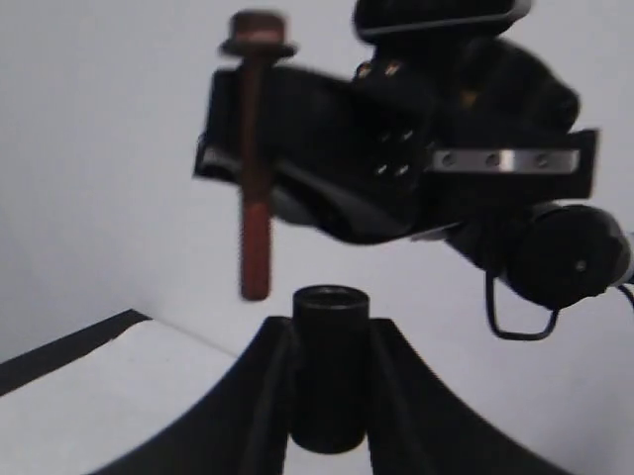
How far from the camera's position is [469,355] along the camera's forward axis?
691mm

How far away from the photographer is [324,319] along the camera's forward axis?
0.10 meters

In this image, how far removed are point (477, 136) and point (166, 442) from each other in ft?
0.45

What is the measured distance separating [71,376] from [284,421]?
663 mm

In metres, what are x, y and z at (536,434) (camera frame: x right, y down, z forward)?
(0.302, 0.304, 0.684)

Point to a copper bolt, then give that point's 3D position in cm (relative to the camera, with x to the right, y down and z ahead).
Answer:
(256,168), at (-1.6, -1.2, 12.6)

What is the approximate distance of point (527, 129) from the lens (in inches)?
6.42

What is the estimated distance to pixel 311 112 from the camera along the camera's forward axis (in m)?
0.14

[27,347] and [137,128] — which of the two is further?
[27,347]

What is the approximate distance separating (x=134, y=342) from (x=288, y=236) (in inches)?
11.73

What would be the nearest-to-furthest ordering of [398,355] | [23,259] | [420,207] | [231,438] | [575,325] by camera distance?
1. [231,438]
2. [398,355]
3. [420,207]
4. [575,325]
5. [23,259]

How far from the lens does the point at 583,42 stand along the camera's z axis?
0.52 meters

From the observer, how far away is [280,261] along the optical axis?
75.1 centimetres

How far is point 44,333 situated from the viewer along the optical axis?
0.94 meters

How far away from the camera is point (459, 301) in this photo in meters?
0.68

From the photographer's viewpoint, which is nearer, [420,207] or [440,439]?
[440,439]

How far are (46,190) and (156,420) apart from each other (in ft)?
1.56

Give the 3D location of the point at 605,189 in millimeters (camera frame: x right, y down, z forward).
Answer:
(323, -30, 554)

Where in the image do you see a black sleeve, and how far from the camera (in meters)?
[329,372], 0.102 meters
